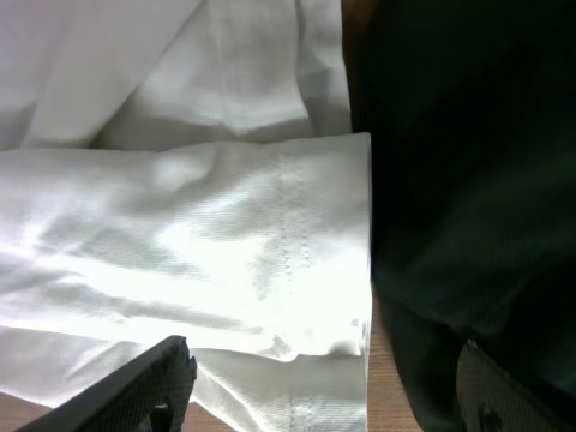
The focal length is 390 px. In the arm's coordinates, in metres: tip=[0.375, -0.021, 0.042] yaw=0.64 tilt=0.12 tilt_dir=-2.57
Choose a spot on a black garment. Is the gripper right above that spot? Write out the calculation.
Black garment: pixel (537, 97)
Going straight down, the gripper lands at: (337, 278)
Offset right in the image ≈ 0.050 m
Offset up in the image ≈ 0.057 m
Image right, in the arm's axes = (cos(yaw), sin(yaw)) = (cos(0.64), sin(0.64)) = (0.802, 0.597)
Image up, in the arm's axes = (-sin(yaw), cos(yaw)) = (-0.597, 0.802)
Move = offset right × image right + offset up × image up = 0.050 × (0.802, 0.597) + 0.057 × (-0.597, 0.802) = (0.006, 0.076) m
Target = tip + move = (0.375, -0.021) + (0.006, 0.076) = (0.381, 0.055) m
Length of the move = √(0.006² + 0.076²) = 0.076 m
Lined up (within 0.02 m)? 0.076 ≥ 0.02, so no
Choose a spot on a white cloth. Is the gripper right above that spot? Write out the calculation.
White cloth: pixel (198, 73)
Going straight down, the gripper lands at: (337, 278)
Offset right in the image ≈ -0.044 m
Offset up in the image ≈ 0.061 m
Image right, in the arm's axes = (cos(yaw), sin(yaw)) = (cos(0.64), sin(0.64)) = (0.802, 0.597)
Image up, in the arm's axes = (-sin(yaw), cos(yaw)) = (-0.597, 0.802)
Move = offset right × image right + offset up × image up = -0.044 × (0.802, 0.597) + 0.061 × (-0.597, 0.802) = (-0.072, 0.023) m
Target = tip + move = (0.375, -0.021) + (-0.072, 0.023) = (0.303, 0.002) m
Length of the move = √((-0.072)² + 0.023²) = 0.076 m
Lined up (within 0.02 m)? 0.076 ≥ 0.02, so no
